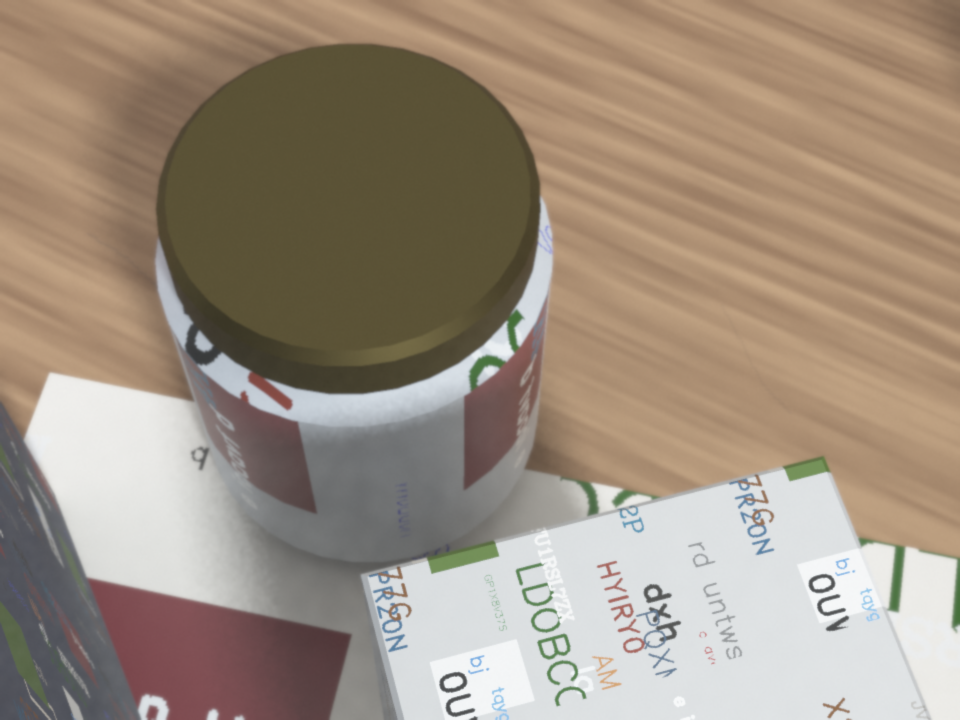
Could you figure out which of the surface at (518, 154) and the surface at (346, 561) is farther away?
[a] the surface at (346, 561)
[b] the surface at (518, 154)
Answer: a
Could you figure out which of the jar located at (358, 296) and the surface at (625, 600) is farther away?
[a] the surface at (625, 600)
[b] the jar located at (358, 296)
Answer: b
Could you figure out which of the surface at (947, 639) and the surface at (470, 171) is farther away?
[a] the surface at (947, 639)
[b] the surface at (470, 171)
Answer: a
